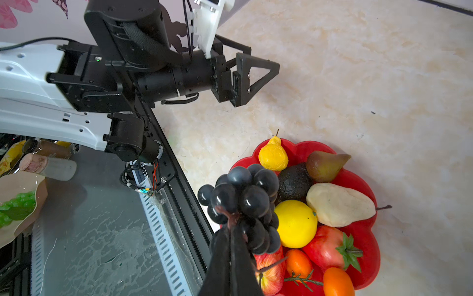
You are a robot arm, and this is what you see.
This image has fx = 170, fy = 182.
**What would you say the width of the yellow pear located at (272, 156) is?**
Approximately 5.0 cm.

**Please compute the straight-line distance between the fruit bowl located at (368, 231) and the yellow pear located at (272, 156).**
Approximately 17.3 cm.

